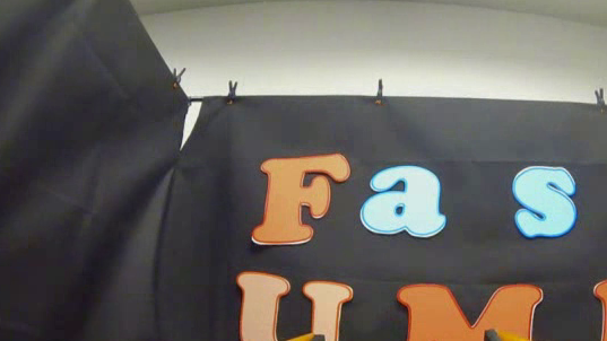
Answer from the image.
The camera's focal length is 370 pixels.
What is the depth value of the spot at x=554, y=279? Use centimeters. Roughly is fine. The spot at x=554, y=279 has a depth from the camera of 65 cm.
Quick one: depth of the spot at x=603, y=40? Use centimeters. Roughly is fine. From the lens, the spot at x=603, y=40 is about 148 cm away.
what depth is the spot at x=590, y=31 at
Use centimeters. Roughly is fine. The spot at x=590, y=31 has a depth from the camera of 156 cm.
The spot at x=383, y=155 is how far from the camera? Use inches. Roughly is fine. The depth of the spot at x=383, y=155 is 37 in.
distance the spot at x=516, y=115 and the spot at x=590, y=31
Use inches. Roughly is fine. Between the spot at x=516, y=115 and the spot at x=590, y=31, the distance is 60 in.
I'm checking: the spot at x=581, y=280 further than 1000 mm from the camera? No.
